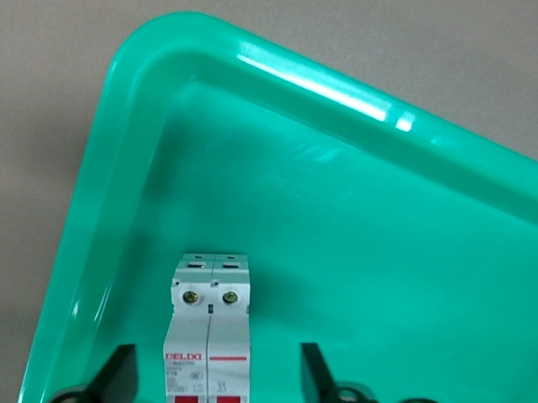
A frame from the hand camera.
How much should the hand move up or down, in its own frame, to line up with the breaker in centimetres?
1.0 cm up
Looking at the gripper, is the green tray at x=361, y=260 off to its left or its right?
right
What's the sideways correction so the jaws line up with the breaker in centimetres?
0.2 cm left
In the wrist-mounted camera's picture, how far above or below the tool's aim does the green tray appear in centimetres?
3.5 cm up
